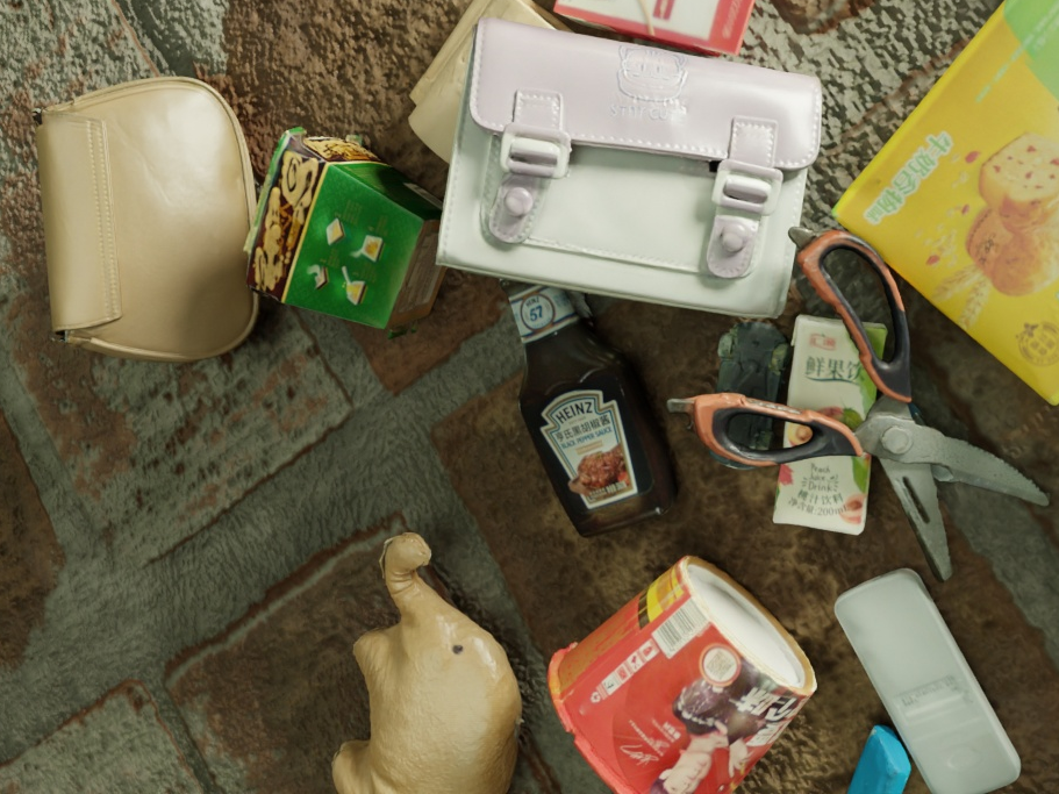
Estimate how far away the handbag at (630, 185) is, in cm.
60.7
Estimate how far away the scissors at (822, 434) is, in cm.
58.6
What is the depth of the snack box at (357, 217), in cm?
72.6
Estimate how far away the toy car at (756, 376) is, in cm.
65.4
